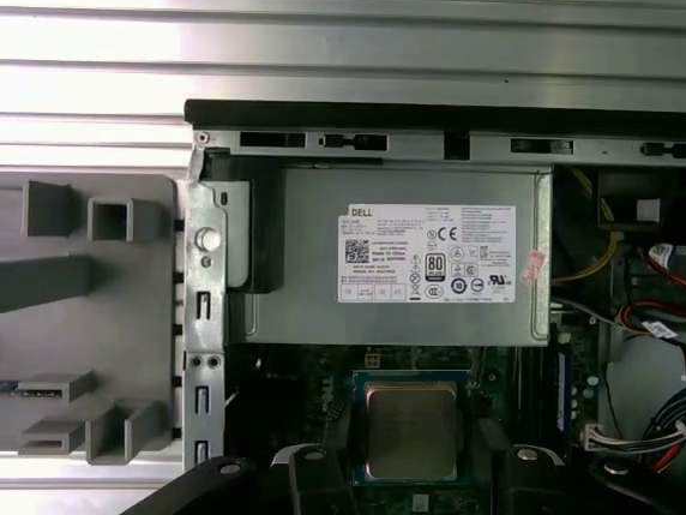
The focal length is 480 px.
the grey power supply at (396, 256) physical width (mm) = 77
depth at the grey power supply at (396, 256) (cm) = 20.7
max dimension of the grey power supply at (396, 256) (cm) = 11.5
